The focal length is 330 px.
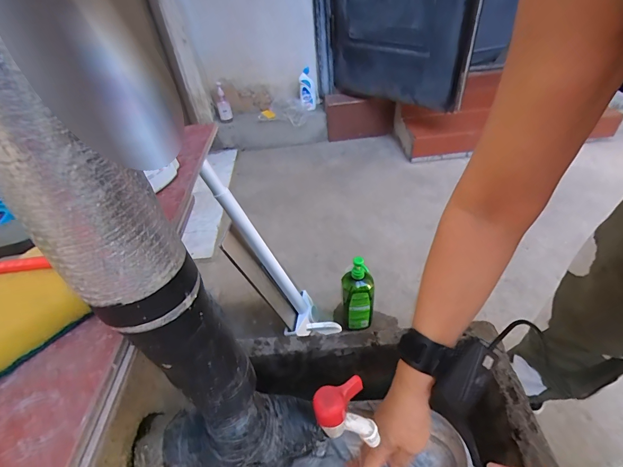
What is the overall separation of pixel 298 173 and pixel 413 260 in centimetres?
83.3

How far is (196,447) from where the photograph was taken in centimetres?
31.9

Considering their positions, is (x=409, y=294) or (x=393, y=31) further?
(x=393, y=31)

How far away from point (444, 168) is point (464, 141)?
382mm

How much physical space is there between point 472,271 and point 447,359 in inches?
3.78

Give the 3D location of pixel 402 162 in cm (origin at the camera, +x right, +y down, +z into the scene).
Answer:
(49.2, -38.1, 176.8)

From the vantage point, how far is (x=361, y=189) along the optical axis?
165.7 centimetres

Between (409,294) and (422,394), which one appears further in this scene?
(409,294)

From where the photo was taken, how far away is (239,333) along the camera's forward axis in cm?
105.7

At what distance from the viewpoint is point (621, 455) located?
0.750 metres

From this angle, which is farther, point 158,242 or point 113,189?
point 158,242

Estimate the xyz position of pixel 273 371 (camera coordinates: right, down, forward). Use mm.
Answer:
(-69, 252, 600)

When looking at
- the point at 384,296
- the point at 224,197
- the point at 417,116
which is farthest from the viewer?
the point at 417,116

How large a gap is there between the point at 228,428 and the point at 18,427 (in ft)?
0.486

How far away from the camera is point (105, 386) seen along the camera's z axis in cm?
19.4

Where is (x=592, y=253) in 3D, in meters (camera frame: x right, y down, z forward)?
(0.496, 0.035, 0.581)

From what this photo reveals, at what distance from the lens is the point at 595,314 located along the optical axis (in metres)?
0.560

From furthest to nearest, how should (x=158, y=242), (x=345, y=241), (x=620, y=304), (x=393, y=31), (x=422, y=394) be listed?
1. (x=393, y=31)
2. (x=345, y=241)
3. (x=620, y=304)
4. (x=422, y=394)
5. (x=158, y=242)

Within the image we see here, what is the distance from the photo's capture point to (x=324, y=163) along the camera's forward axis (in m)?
1.960

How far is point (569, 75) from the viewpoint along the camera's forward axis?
0.222 meters

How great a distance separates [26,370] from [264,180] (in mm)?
1670

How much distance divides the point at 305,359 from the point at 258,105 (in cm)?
193.0

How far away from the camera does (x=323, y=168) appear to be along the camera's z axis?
192.8 cm
